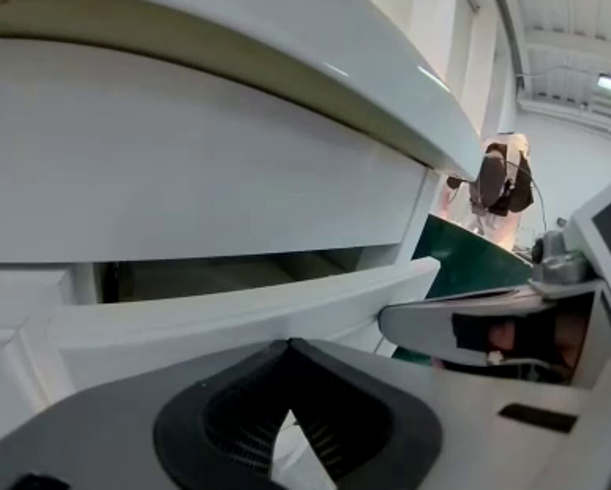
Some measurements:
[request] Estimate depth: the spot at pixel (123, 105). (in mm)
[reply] 63 mm from the camera.
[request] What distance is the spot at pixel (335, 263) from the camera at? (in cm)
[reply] That's 31.6 cm.
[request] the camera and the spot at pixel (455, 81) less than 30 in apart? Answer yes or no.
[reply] no
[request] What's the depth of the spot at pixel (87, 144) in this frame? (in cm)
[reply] That's 6.2 cm.
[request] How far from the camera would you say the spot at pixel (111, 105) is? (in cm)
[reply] 6.1 cm, roughly.
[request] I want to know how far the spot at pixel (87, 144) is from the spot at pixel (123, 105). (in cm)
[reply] The distance is about 2.0 cm.
